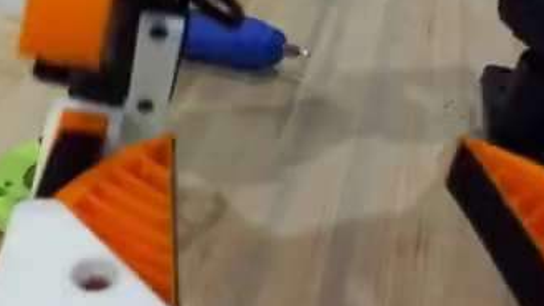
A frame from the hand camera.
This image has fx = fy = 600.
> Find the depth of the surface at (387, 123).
~52.0 cm
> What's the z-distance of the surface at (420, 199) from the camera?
~44.9 cm
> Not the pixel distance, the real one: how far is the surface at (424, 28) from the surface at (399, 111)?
~17.4 cm
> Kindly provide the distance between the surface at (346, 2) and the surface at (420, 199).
~32.7 cm
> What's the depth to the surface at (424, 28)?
~67.0 cm
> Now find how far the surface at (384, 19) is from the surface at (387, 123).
~20.1 cm
